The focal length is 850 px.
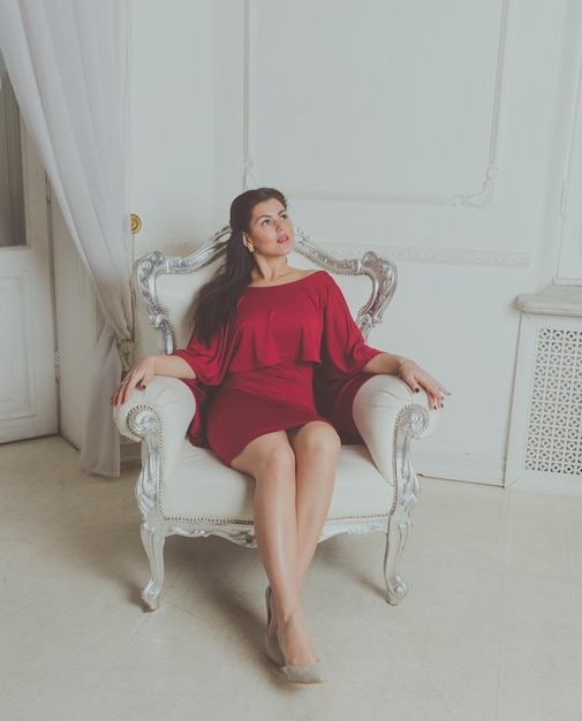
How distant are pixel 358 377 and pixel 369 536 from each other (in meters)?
0.61

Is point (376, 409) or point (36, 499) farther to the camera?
point (36, 499)

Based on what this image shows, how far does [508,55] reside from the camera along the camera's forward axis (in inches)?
119

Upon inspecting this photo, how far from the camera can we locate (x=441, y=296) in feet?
10.8

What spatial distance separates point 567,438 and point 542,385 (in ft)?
0.75

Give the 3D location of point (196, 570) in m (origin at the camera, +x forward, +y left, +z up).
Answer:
(2.61, 0.29, -0.65)

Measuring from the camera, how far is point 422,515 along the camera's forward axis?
3.05m

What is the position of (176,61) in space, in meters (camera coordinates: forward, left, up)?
(3.29, 0.44, 1.16)

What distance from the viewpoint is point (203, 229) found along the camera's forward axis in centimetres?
351

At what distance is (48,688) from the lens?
2.03 meters

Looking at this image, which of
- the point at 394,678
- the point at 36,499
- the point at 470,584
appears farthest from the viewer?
the point at 36,499

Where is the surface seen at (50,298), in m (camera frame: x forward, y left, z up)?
(3.58, 1.01, 0.26)

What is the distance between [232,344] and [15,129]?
1.45 metres

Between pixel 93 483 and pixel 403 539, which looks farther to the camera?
pixel 93 483

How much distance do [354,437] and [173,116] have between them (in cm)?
153

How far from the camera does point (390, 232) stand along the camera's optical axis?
3.30 m

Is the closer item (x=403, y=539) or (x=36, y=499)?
(x=403, y=539)

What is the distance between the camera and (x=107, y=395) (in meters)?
3.21

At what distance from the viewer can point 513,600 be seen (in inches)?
97.9

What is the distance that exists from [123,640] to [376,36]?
230cm

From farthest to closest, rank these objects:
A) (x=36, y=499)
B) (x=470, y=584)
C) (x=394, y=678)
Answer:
(x=36, y=499) > (x=470, y=584) > (x=394, y=678)

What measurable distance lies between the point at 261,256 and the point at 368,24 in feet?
3.70

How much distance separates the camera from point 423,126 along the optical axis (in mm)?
3184
